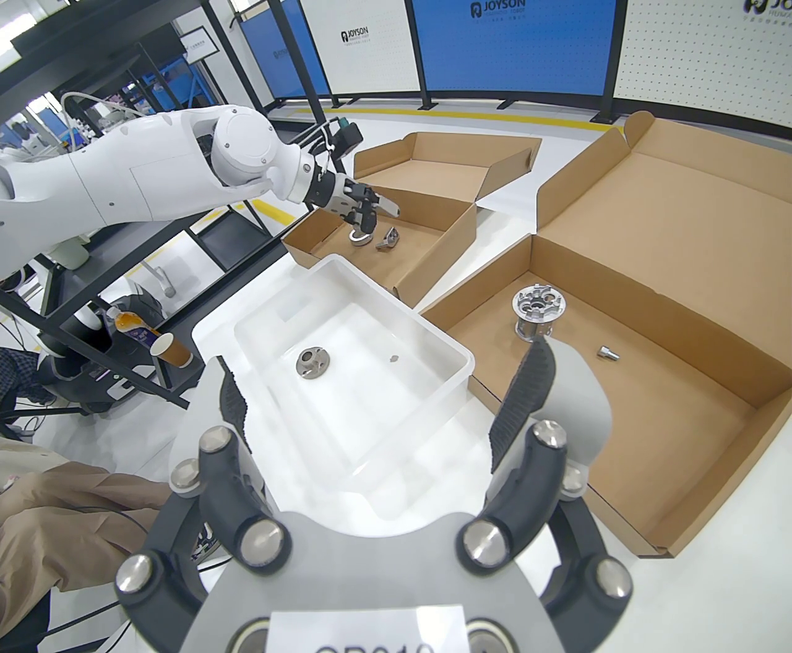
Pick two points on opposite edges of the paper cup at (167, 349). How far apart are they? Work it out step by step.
Actual size: about 11.4 cm
Edge pixels: (156, 339), (185, 366)
Size in the image = sqrt((185 - 156)^2 + (366 - 339)^2) = 40 px
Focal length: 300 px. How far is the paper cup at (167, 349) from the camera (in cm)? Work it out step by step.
Distance = focal length * actual size / size in the image = 300 * 11.4 / 40 = 85.5 cm
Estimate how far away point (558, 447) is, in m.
0.070
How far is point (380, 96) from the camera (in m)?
2.682
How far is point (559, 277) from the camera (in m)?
0.419
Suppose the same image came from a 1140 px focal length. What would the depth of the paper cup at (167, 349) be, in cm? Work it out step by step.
Distance = focal length * actual size / size in the image = 1140 * 11.4 / 40 = 324.9 cm
